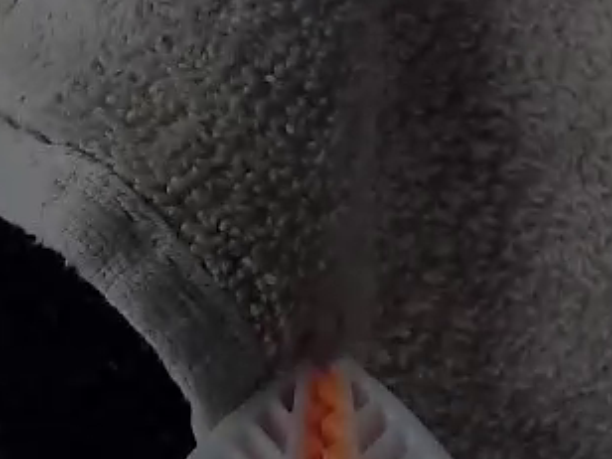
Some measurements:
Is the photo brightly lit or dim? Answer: Dim
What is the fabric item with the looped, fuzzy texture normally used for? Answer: Drying or wiping things
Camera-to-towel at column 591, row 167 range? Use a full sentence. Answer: The camera sees the towel at column 591, row 167 at a depth of 15.0 centimetres.
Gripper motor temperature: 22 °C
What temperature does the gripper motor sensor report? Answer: The gripper motor temperature is 22 °C.
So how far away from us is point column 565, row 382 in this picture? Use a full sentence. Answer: Along the camera's viewing axis, point column 565, row 382 is 15.2 centimetres out.
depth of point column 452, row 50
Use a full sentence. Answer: In this image, the depth of point column 452, row 50 is roughly 15.3 centimetres.
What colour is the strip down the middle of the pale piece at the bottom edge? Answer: Orange
